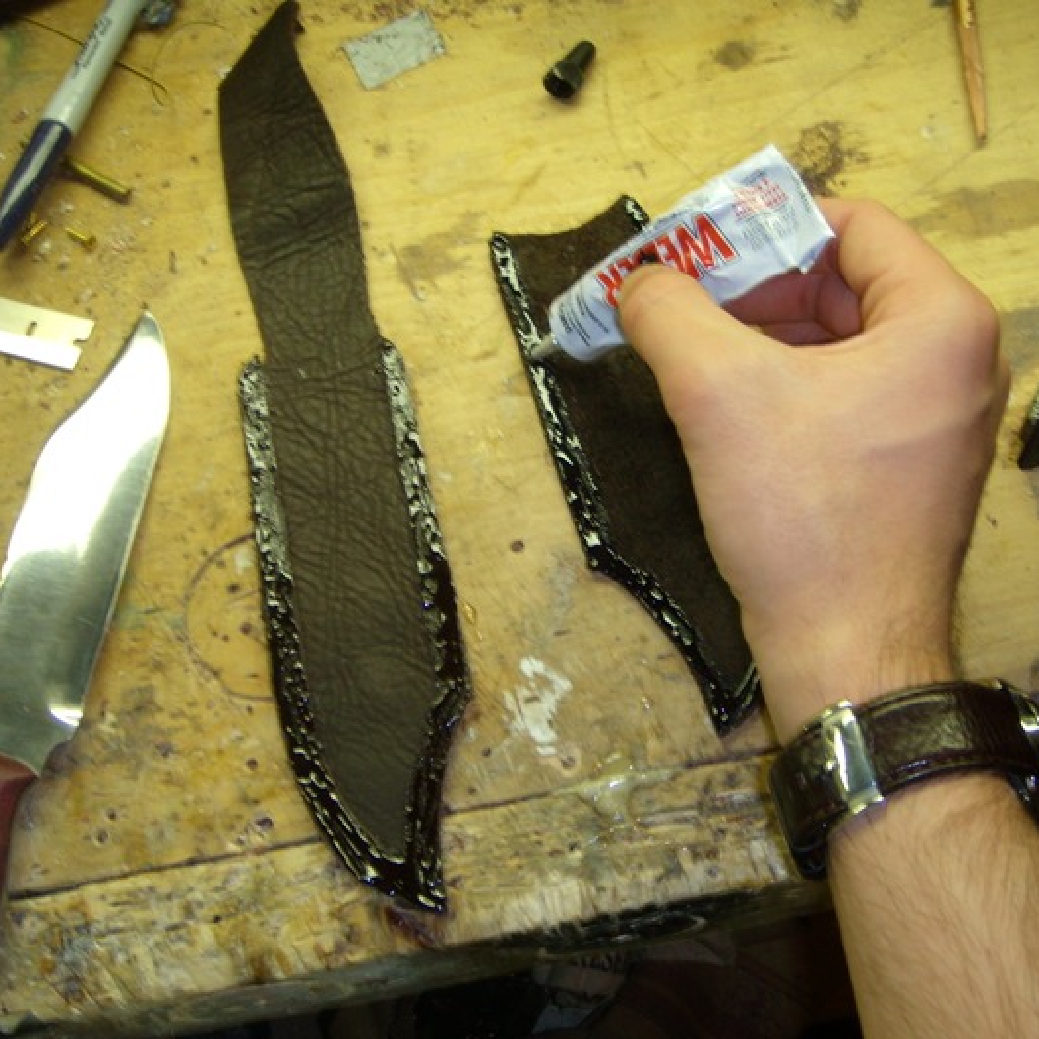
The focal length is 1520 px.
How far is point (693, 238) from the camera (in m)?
0.497
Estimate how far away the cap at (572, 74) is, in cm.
56.7
